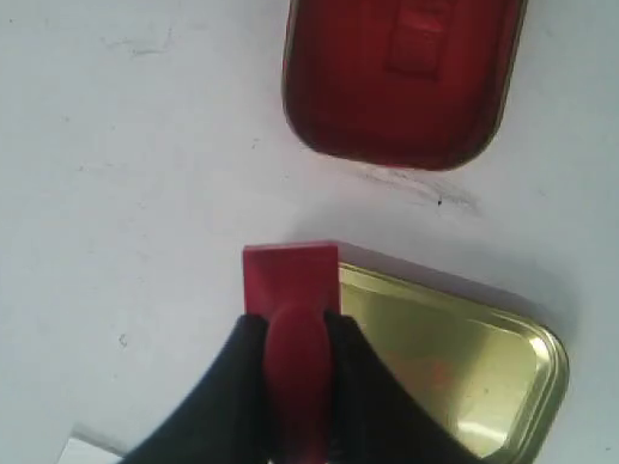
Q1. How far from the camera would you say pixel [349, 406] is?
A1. 9 cm

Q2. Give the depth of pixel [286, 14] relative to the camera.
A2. 23 cm

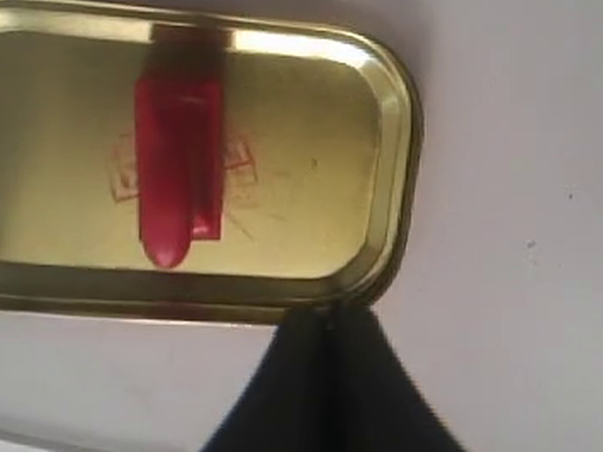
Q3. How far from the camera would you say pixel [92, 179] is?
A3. 23 cm

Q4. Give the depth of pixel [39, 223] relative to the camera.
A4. 23 cm

